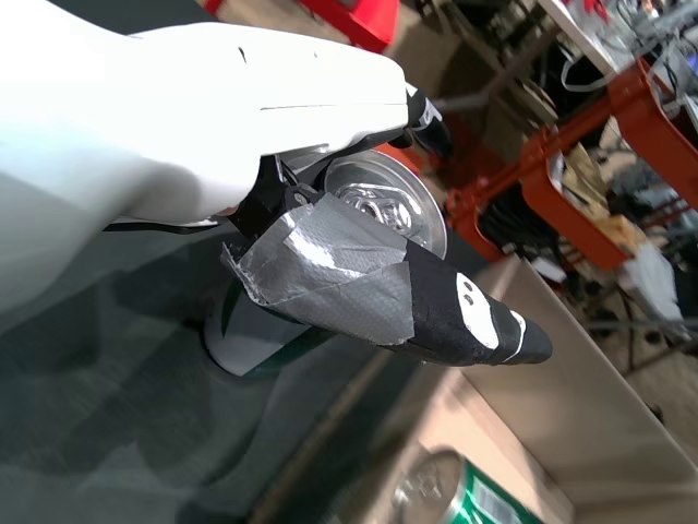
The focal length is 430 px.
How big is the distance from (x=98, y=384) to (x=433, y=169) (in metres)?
1.802

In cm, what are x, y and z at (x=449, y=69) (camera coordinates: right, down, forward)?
(52.1, -110.5, 246.8)

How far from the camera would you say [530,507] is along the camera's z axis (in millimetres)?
291

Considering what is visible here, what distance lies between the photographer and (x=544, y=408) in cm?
29.0

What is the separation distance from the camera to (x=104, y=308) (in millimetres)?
204

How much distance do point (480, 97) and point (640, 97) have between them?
70.5 centimetres

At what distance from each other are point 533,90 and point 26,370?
3.505 metres

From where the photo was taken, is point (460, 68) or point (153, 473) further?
point (460, 68)

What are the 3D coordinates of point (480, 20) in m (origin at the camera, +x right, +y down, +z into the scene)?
(0.854, -1.700, 3.018)

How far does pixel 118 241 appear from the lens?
22.1 cm

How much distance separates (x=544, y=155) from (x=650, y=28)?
518 millimetres

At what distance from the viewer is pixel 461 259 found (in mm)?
384

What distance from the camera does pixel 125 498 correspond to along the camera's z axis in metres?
0.177

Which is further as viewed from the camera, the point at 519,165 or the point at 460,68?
the point at 460,68

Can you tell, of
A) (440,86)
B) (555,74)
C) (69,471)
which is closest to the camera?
(69,471)

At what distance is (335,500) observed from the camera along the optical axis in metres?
0.152

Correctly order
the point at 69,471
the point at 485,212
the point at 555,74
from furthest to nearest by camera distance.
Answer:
the point at 555,74 → the point at 485,212 → the point at 69,471

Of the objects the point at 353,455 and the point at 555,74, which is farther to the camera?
the point at 555,74

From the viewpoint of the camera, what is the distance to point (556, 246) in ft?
4.376

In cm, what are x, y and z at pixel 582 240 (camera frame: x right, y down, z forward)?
(64.0, -6.2, 123.1)

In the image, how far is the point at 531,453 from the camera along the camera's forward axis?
0.314 metres

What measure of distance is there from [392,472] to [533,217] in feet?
4.225

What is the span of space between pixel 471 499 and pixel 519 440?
12.9cm
